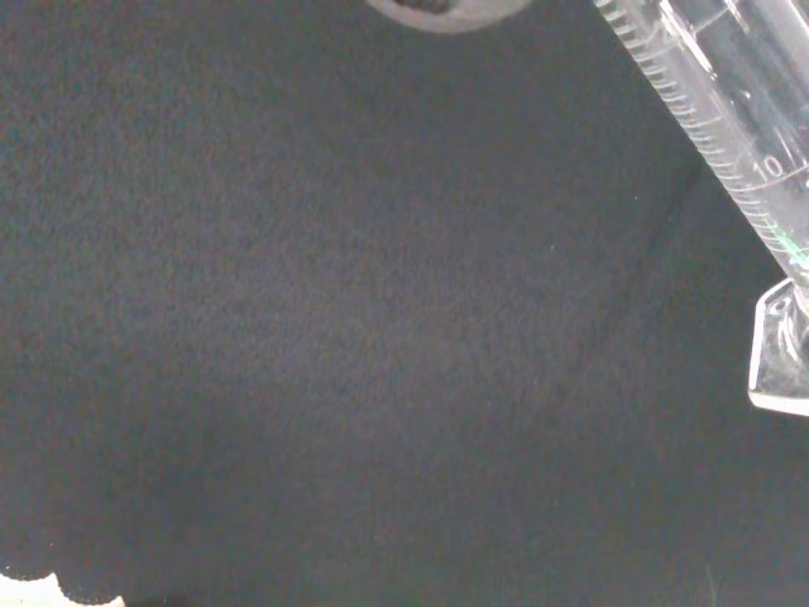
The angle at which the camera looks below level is 66°.
